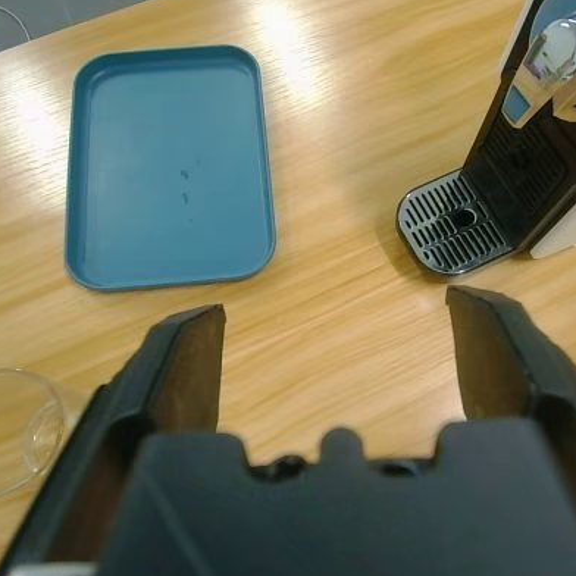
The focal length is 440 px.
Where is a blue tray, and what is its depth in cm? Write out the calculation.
Position in the image: (169, 191)
Edges: (70, 175), (268, 159)
Size in the image = √((268 - 70)² + (175 - 159)²) = 199 px
True size ≈ 16.8 cm
Depth = focal length × true size / size in the image = 440 × 16.8 / 199 = 37.1 cm
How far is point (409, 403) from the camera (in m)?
0.333
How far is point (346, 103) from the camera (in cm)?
40.3
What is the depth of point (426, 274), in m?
0.361
